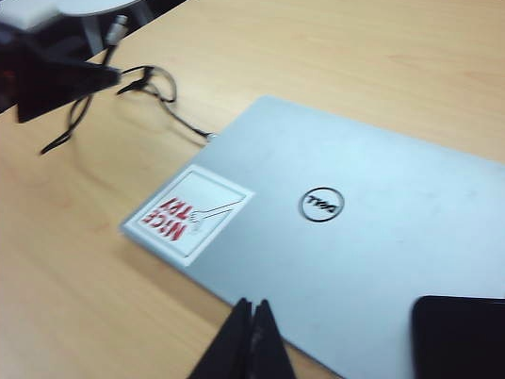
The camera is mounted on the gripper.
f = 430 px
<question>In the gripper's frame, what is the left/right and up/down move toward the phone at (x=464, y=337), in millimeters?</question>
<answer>114 millimeters right, 161 millimeters down</answer>
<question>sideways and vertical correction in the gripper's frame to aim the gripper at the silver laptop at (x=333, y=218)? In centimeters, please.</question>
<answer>4 centimeters right, 16 centimeters down</answer>
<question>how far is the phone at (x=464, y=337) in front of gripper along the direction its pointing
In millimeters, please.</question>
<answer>111 millimeters</answer>
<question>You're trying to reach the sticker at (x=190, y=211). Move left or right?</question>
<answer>left</answer>
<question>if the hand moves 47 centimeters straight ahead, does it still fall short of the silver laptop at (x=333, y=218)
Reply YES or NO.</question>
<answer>NO</answer>
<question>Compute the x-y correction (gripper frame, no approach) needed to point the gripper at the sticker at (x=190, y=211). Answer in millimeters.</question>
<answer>95 millimeters left, 178 millimeters down</answer>
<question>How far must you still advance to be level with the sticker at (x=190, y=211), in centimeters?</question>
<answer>25 centimeters</answer>
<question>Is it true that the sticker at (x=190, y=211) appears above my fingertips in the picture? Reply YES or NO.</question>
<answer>YES</answer>
